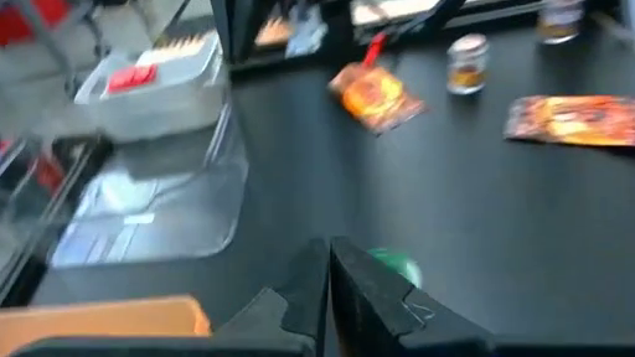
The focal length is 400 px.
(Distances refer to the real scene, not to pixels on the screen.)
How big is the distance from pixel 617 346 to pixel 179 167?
0.52 metres

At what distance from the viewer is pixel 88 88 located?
0.56 meters

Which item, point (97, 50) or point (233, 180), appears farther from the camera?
point (97, 50)

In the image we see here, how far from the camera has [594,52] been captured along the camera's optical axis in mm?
528

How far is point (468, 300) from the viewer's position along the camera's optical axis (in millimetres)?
322

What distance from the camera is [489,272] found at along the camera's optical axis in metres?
0.34

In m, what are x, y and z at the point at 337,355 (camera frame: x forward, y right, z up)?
(0.308, 0.015, -0.135)

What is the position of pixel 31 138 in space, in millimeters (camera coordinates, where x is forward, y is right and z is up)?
(460, -345, 49)

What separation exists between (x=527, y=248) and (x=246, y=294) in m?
0.24

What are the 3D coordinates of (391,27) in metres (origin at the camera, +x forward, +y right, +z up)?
(0.637, 0.114, 0.235)

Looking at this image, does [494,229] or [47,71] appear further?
[47,71]

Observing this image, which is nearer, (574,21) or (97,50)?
(574,21)

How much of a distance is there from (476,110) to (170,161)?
1.281 feet

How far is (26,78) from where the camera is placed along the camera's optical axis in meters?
3.22

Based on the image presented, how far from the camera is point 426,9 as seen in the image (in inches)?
25.49

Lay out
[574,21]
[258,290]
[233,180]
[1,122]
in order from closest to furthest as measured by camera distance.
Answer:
[258,290], [233,180], [574,21], [1,122]

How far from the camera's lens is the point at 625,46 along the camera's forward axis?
528 mm

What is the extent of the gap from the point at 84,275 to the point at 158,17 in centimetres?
333.6

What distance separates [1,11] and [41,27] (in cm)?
32.3

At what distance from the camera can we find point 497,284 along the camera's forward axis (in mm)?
327

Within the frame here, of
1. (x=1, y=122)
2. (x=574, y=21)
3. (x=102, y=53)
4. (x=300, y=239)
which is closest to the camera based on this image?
(x=300, y=239)

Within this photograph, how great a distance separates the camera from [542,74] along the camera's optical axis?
516 mm

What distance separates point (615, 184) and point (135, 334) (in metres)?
0.44
